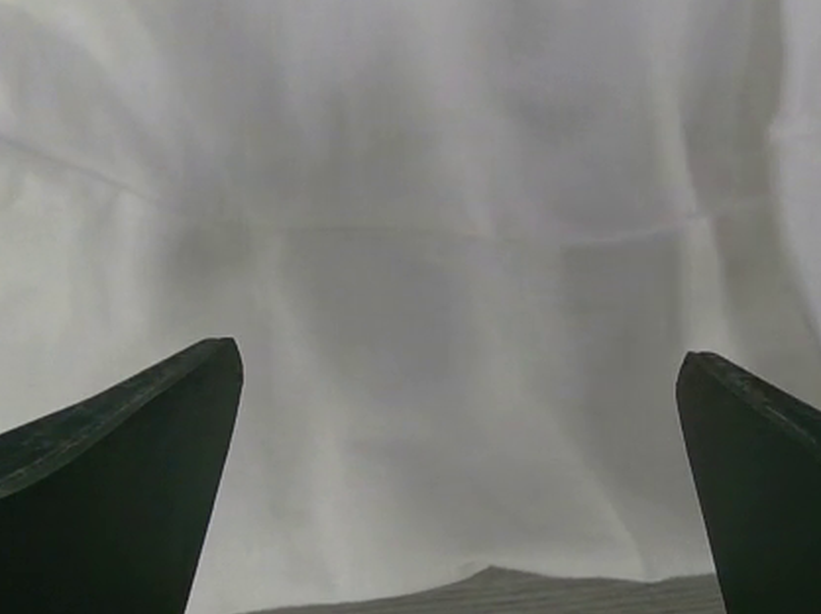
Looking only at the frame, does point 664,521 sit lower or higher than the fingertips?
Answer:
Lower.
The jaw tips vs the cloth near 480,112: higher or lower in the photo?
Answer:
Lower.
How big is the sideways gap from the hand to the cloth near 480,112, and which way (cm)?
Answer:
Right: 0.5 centimetres.
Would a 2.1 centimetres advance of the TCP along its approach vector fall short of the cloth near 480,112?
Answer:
Yes.
